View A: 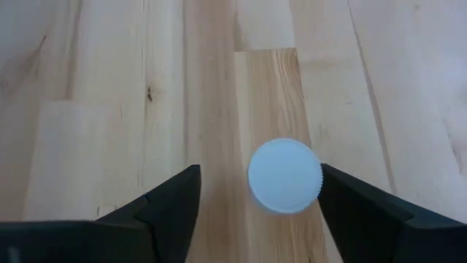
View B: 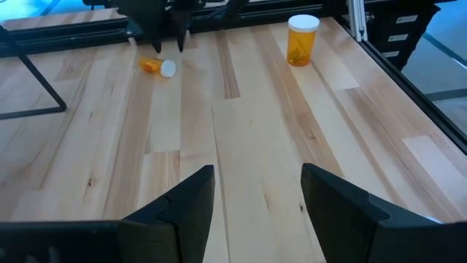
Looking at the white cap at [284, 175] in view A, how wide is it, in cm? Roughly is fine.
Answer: 3 cm
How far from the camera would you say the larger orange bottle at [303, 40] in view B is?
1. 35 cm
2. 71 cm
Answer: 1
